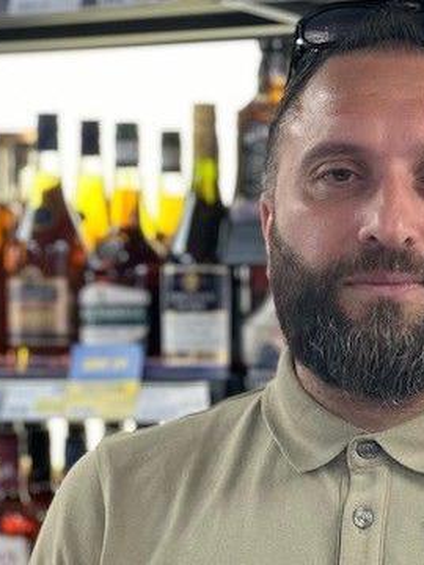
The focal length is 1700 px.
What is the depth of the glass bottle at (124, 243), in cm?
281.8
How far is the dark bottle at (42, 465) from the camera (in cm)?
287.9
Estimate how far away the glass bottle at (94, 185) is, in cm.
316.8
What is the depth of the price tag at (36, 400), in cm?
264.8
